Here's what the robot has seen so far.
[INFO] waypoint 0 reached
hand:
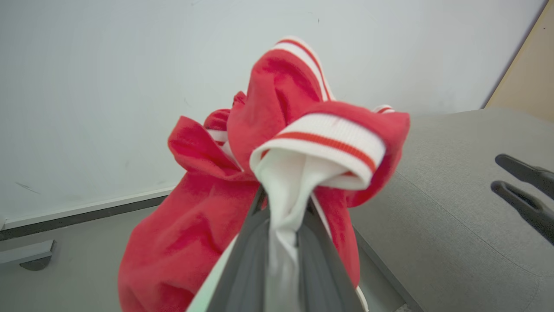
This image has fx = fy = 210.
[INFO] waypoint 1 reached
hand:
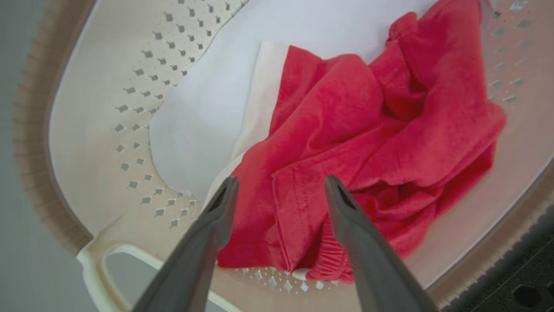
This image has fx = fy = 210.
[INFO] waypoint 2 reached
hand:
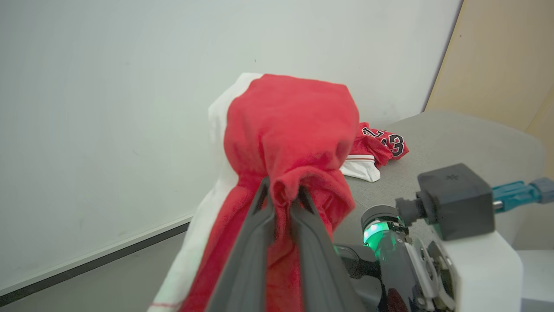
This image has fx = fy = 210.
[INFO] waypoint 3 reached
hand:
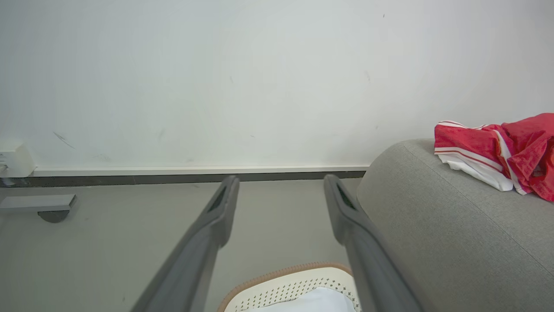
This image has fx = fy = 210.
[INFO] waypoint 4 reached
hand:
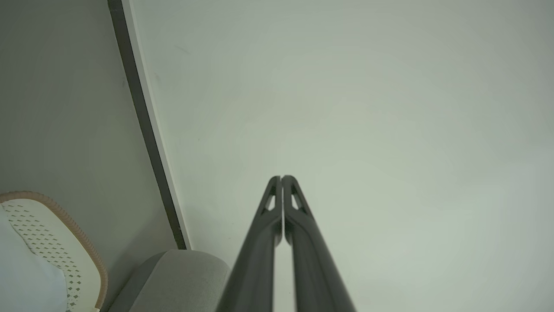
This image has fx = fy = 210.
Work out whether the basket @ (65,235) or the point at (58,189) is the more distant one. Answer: The point at (58,189), it's more distant.
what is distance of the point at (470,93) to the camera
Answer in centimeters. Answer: Depth: 63.0 centimeters.
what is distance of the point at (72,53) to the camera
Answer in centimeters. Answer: 47.1 centimeters.
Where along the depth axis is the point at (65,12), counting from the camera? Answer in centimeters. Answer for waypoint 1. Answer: The depth is 8.6 centimeters.
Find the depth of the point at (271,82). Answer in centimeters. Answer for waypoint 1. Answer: 18.6 centimeters, roughly.
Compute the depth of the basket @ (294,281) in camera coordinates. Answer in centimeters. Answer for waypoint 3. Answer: 44.2 centimeters, roughly.
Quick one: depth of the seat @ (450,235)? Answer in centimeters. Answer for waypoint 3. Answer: 41.3 centimeters, roughly.
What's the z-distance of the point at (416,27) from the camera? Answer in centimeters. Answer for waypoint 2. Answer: 109.8 centimeters or so.
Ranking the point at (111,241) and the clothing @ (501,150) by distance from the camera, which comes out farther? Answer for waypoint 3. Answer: The point at (111,241) is the farther one.
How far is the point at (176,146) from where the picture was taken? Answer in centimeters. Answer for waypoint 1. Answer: I'd estimate 18.8 centimeters.
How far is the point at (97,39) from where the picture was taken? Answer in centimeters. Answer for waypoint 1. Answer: Close to 10.7 centimeters.
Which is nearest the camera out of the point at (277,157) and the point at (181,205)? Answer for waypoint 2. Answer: The point at (277,157) is closest.
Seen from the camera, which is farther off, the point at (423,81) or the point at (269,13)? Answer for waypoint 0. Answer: Farther: the point at (423,81)
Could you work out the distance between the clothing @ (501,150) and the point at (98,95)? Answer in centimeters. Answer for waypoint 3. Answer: Roughly 94.6 centimeters.
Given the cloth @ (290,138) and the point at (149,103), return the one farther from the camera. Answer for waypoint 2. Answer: The point at (149,103) is farther.
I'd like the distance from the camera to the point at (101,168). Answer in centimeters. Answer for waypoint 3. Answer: The point at (101,168) sits about 65.6 centimeters away.
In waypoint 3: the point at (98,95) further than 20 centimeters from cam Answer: Yep.
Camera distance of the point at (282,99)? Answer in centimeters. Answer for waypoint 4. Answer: The point at (282,99) sits about 67.3 centimeters away.
